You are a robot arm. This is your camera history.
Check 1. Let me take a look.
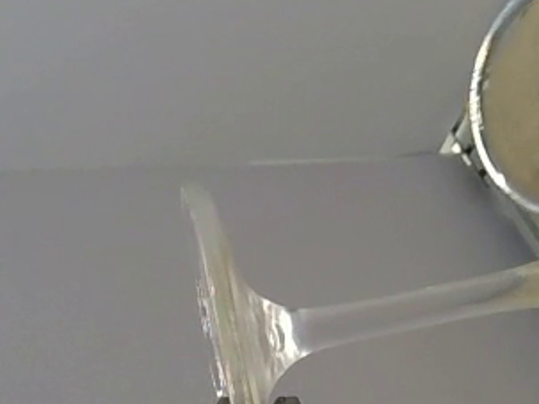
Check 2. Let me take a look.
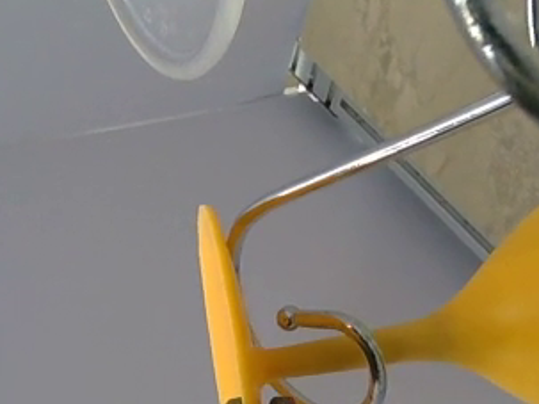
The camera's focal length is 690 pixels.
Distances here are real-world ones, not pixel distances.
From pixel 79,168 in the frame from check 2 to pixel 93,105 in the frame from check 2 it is 5.8 cm.
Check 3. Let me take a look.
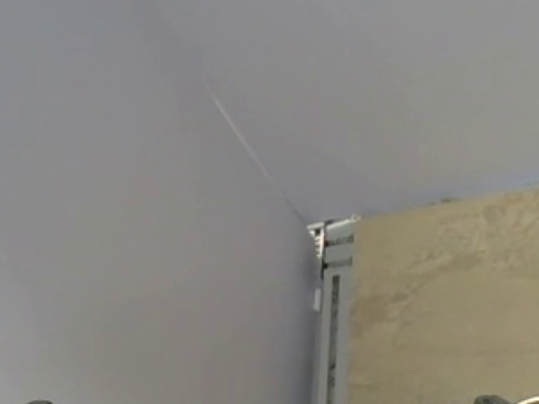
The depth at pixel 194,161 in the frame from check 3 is 61.5 cm.
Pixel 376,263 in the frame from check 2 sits 57.7 cm from the camera.
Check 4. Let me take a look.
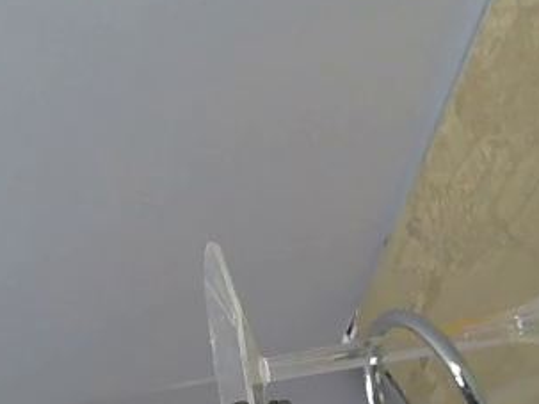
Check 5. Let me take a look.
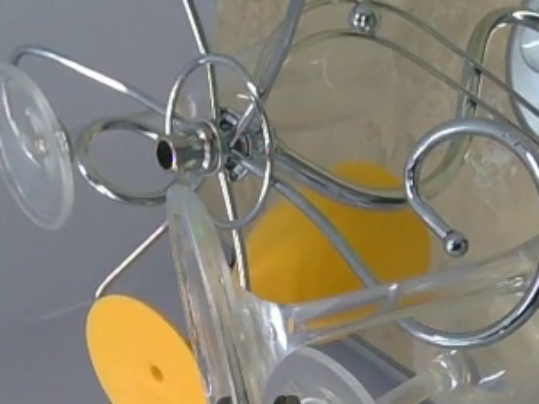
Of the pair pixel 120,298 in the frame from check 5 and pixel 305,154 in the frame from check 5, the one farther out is pixel 305,154 in the frame from check 5.
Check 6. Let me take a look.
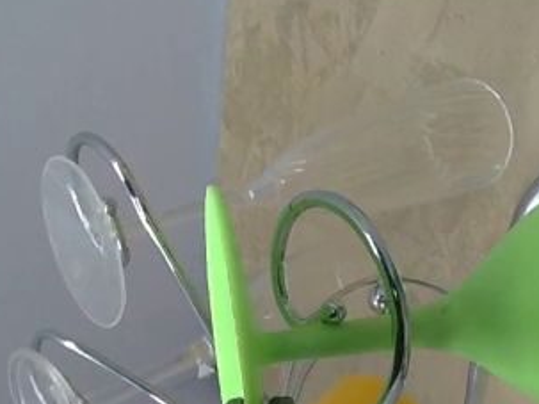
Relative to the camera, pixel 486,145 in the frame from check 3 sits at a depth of 68.9 cm.
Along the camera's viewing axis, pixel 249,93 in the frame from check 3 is 66.6 cm out.
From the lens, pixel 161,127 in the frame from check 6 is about 70.2 cm away.
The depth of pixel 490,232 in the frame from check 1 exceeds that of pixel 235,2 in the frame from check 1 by 13.8 cm.
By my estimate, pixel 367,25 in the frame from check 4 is 55.5 cm from the camera.
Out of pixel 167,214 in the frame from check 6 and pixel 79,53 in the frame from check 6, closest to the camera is pixel 79,53 in the frame from check 6.
